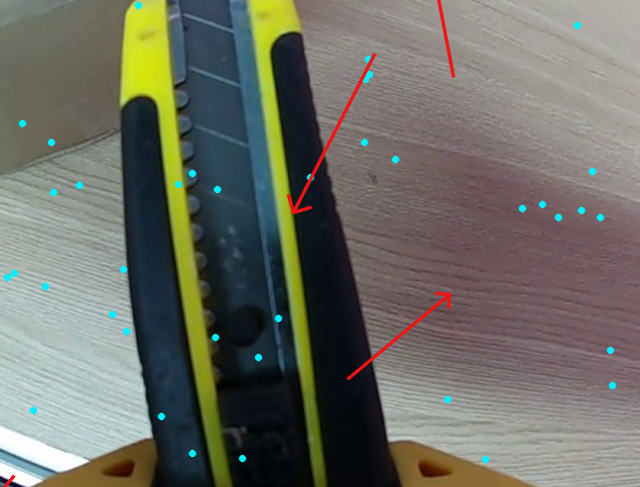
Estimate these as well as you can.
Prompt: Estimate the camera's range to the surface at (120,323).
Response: Roughly 22.8 centimetres

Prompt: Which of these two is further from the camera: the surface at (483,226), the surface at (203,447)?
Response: The surface at (483,226)

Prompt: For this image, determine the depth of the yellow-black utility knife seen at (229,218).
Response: Roughly 7.4 centimetres

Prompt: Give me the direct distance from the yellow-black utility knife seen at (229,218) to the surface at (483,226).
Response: Roughly 21.0 centimetres

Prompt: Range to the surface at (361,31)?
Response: Roughly 26.0 centimetres

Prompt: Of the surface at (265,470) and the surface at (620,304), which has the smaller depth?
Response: The surface at (265,470)

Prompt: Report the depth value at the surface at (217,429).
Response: Roughly 6.8 centimetres

